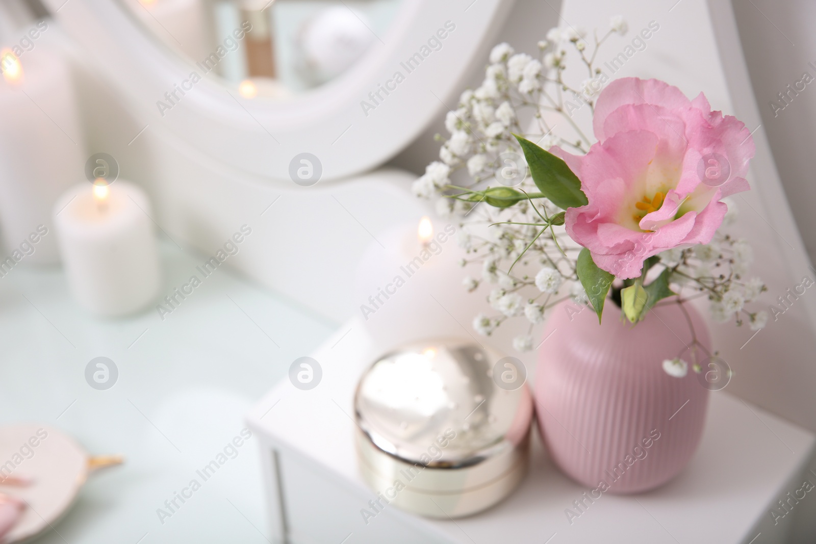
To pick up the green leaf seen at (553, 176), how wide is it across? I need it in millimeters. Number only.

16

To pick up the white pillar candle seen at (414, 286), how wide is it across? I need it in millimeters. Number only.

78

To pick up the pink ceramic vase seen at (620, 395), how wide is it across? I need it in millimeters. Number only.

92

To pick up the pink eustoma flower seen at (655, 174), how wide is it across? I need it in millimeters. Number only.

83

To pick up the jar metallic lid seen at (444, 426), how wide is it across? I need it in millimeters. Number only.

100

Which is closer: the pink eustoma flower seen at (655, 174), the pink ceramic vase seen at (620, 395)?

pink eustoma flower

